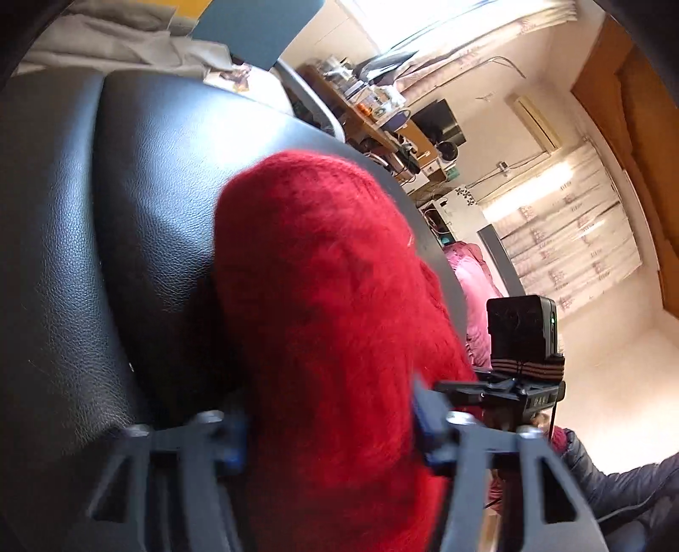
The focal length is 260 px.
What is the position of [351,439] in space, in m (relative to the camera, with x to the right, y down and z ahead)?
(0.007, 0.051, 0.083)

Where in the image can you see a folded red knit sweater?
(331, 306)

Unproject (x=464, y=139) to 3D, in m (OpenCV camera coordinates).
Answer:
(1.516, -1.792, 2.342)

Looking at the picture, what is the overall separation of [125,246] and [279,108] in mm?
727

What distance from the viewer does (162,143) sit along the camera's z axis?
0.515 ft

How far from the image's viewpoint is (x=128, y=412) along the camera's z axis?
3.38 inches

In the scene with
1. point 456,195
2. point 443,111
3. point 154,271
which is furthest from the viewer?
point 456,195

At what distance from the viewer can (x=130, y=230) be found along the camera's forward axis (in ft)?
0.393

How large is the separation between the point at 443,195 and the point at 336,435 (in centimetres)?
323.9

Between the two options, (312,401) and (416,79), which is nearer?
(312,401)

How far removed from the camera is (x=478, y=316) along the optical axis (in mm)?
1026

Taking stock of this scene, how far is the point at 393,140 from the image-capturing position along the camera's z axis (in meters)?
1.548

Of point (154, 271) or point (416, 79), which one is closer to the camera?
point (154, 271)

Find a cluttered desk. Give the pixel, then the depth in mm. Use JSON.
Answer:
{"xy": [374, 111], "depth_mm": 1214}

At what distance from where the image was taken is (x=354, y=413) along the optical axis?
3.33 inches

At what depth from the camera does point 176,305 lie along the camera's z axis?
0.129m

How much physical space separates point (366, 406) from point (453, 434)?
0.110 feet

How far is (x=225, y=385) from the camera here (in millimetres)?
134

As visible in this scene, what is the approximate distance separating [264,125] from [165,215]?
0.809 ft
